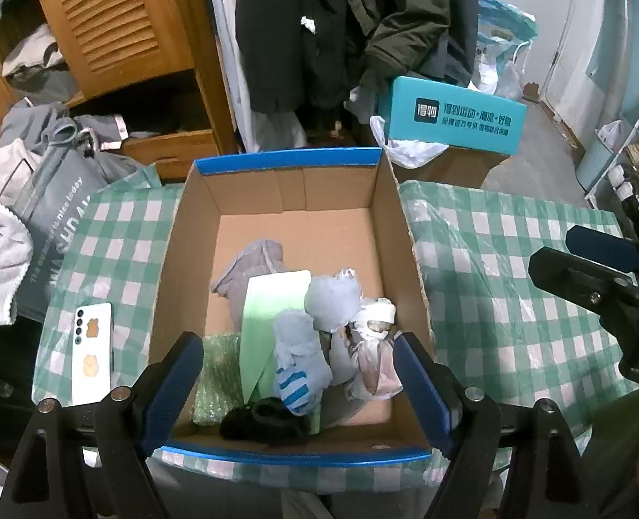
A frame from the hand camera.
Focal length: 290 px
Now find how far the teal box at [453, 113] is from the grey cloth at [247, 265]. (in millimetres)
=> 509 millimetres.
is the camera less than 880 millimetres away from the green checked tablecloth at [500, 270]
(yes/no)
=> Yes.
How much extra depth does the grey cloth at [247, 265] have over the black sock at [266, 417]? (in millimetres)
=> 74 millimetres.
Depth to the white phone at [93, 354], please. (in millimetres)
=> 290 millimetres.
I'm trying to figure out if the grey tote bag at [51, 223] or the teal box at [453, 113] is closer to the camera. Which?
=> The grey tote bag.
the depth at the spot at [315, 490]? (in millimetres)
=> 229 millimetres.
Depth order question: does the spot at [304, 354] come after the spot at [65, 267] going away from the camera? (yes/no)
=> No.
